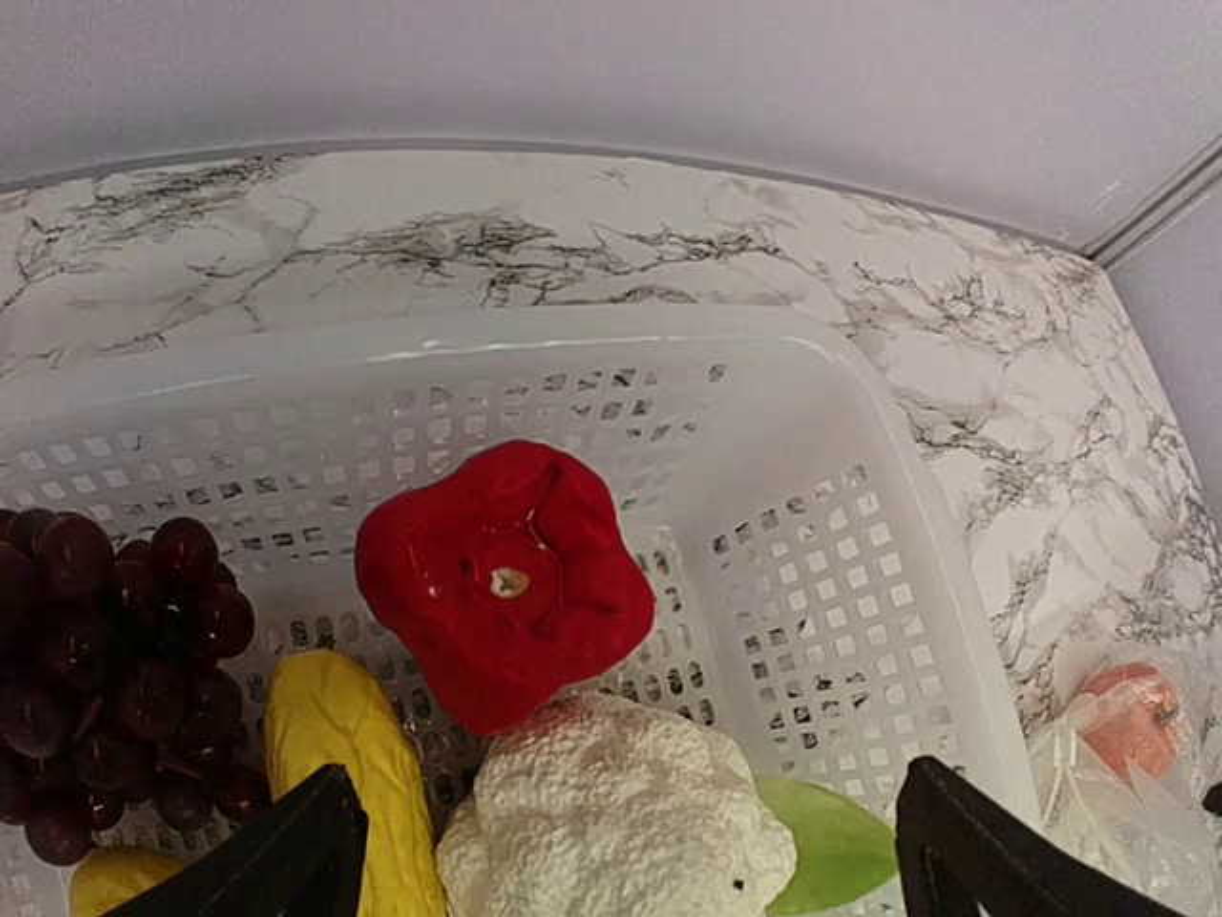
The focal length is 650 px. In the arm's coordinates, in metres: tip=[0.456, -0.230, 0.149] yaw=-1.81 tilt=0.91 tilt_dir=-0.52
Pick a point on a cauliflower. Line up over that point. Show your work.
Cauliflower: pixel (613, 807)
Spot straight below the gripper: (538, 783)
Gap right in the picture ≈ 0.019 m
Gap up in the picture ≈ -0.006 m
Picture right, in the arm's axes = (cos(yaw), sin(yaw)) = (cos(-1.81), sin(-1.81)) = (-0.237, -0.972)
Picture up, in the arm's axes = (-sin(yaw), cos(yaw)) = (0.972, -0.237)
Move = gap right · picture right + gap up · picture up = 0.019 · (-0.237, -0.972) + (-0.006) · (0.972, -0.237) = (-0.010, -0.017) m
Goal = tip + move = (0.456, -0.230) + (-0.010, -0.017) = (0.446, -0.247) m
Distance to move = √((-0.010)² + (-0.017)²) = 0.01972 m
Already lined up (within 0.02 m)? 0.01972 < 0.02, so yes
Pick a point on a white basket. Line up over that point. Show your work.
White basket: pixel (821, 635)
Spot straight below the gripper: (538, 783)
Gap right in the picture ≈ 0.102 m
Gap up in the picture ≈ 0.046 m
Picture right, in the arm's axes = (cos(yaw), sin(yaw)) = (cos(-1.81), sin(-1.81)) = (-0.237, -0.972)
Picture up, in the arm's axes = (-sin(yaw), cos(yaw)) = (0.972, -0.237)
Move = gap right · picture right + gap up · picture up = 0.102 · (-0.237, -0.972) + 0.046 · (0.972, -0.237) = (0.021, -0.110) m
Goal = tip + move = (0.456, -0.230) + (0.021, -0.110) = (0.477, -0.340) m
Distance to move = √(0.021² + (-0.110)²) = 0.112 m
Already lined up (within 0.02 m)? 0.112 ≥ 0.02, so no
